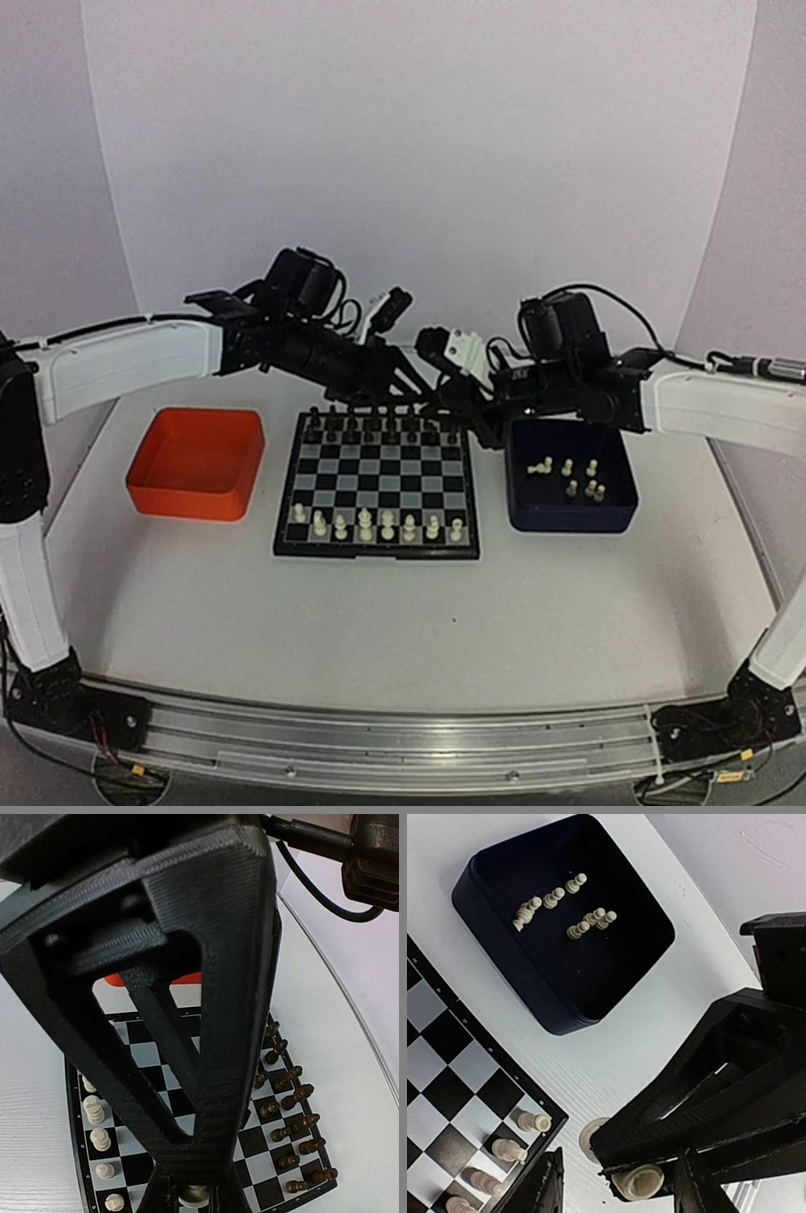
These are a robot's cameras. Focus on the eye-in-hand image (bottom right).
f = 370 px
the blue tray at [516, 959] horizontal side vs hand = Left.
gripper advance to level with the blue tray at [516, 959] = 22.0 cm.
